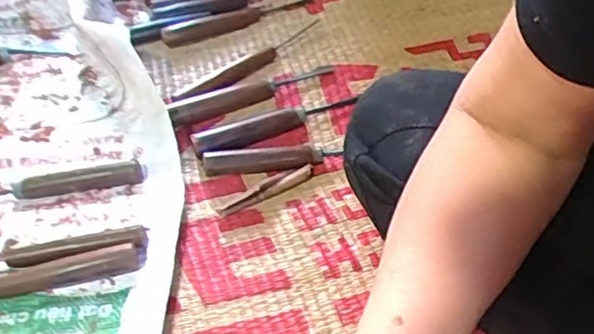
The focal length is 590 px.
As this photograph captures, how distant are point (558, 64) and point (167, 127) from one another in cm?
34.3

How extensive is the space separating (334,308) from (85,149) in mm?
265

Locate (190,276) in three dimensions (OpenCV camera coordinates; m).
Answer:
(-0.083, 0.085, 0.462)

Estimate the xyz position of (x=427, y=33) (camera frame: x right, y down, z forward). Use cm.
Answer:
(13.9, -14.3, 63.4)

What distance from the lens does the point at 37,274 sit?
44.8 centimetres

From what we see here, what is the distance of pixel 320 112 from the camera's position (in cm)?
56.4

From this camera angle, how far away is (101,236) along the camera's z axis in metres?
0.463

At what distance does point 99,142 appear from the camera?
0.539 metres

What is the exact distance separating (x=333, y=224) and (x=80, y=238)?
0.662 ft

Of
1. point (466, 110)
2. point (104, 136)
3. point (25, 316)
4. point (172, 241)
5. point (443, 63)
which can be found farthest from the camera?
point (443, 63)

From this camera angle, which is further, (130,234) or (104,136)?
(104,136)

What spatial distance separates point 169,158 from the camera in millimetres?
511

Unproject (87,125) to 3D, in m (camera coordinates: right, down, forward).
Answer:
(-0.193, -0.038, 0.549)

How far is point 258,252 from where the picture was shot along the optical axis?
0.475m

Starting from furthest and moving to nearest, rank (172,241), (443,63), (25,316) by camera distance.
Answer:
(443,63), (172,241), (25,316)

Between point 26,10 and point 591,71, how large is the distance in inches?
22.78

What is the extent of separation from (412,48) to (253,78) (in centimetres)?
17.1

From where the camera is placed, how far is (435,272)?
0.999ft

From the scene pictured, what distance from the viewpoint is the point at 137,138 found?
0.538 meters

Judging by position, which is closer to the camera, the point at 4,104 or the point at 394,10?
the point at 4,104

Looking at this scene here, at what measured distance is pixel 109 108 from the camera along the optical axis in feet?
1.857

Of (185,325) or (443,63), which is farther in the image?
(443,63)

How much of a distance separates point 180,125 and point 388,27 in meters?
0.254
